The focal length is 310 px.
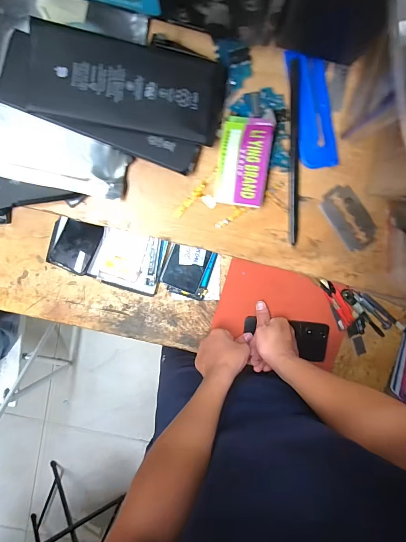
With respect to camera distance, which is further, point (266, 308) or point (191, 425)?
point (266, 308)

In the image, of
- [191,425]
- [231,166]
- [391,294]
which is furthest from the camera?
[191,425]

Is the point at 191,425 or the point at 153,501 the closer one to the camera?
the point at 153,501

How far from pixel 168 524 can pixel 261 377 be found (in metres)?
0.30

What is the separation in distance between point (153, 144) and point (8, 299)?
22.34 inches

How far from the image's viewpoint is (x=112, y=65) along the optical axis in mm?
162

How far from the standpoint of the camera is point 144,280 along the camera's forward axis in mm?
581

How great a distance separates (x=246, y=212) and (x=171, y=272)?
0.40m

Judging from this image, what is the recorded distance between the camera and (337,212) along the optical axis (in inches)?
7.66

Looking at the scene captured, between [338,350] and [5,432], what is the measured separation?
1537 mm

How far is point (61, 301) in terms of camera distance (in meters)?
0.61

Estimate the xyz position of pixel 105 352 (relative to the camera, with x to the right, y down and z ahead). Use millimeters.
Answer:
(-427, 359, 1369)

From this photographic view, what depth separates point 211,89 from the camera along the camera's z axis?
0.17 meters

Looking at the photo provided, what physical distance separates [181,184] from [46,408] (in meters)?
1.55

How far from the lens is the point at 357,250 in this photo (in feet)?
0.65

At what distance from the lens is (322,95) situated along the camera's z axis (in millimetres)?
181

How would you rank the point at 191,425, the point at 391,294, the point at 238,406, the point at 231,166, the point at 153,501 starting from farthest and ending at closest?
the point at 238,406
the point at 191,425
the point at 153,501
the point at 391,294
the point at 231,166

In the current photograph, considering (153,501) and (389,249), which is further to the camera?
(153,501)

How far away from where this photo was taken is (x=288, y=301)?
1.950 ft

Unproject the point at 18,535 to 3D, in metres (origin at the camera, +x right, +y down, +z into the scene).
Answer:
(-0.906, 1.299, 1.534)

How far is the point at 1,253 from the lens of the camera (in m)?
0.59

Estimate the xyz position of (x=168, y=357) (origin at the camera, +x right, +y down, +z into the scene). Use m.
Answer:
(-0.090, 0.226, 0.817)

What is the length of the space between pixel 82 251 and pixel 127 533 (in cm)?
42.4
